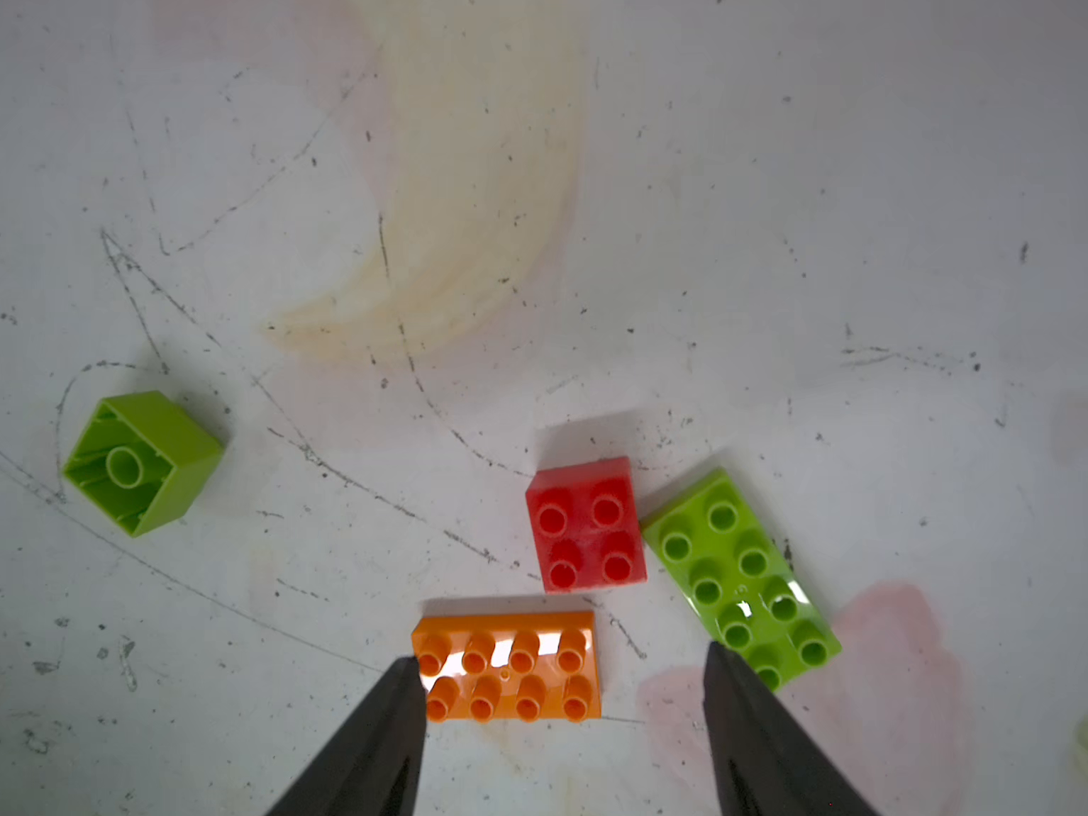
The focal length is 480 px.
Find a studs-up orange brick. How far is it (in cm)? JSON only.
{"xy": [503, 666], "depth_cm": 16.3}
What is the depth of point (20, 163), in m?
0.167
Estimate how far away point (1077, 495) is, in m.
0.141
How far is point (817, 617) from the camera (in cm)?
14.7
